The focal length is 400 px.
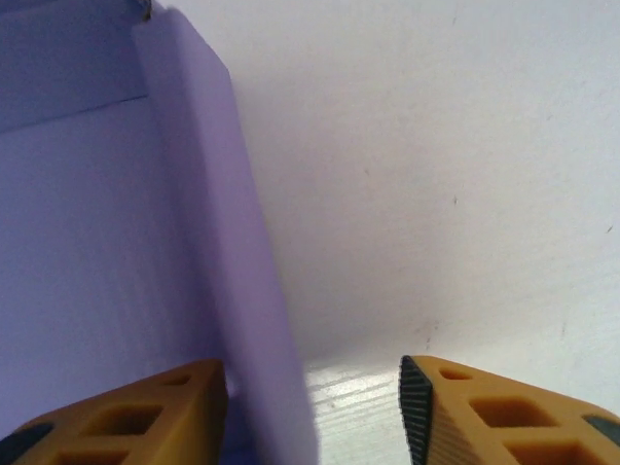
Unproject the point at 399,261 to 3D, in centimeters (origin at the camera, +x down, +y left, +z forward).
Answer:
(0.8, -2.5, 11.0)

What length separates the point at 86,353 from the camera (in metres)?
0.109

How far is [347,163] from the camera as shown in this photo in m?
0.105

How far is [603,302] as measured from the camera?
116 mm

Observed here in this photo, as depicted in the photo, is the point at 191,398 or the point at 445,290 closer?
the point at 191,398

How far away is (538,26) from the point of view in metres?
0.104

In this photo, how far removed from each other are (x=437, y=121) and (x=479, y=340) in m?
0.063

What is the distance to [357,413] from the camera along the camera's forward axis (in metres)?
0.116

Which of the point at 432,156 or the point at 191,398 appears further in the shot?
the point at 432,156

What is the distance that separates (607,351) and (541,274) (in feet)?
0.110

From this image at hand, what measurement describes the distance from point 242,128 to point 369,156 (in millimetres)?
34

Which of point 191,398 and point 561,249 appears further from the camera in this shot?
point 561,249

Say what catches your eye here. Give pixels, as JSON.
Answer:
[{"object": "box", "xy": [208, 227]}]

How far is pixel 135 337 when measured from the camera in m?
0.109

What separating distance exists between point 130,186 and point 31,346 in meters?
0.050

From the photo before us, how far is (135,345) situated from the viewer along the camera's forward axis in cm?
10.9

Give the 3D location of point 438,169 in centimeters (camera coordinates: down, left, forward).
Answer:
(-1.7, -3.5, 10.7)

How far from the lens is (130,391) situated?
0.077 m
